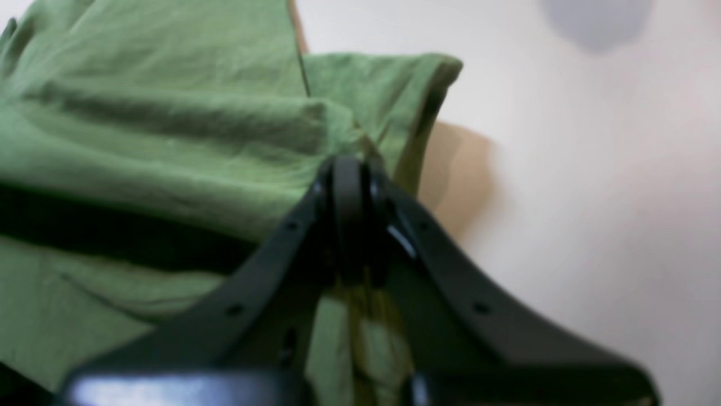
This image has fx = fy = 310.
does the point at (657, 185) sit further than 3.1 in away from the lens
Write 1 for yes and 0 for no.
1
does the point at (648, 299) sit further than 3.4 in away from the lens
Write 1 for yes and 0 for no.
1
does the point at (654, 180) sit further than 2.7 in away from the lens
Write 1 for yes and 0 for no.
1
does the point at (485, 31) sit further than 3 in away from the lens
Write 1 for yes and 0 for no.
1
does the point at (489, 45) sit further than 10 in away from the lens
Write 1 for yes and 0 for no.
0
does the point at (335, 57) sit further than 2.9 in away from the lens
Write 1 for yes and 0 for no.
1
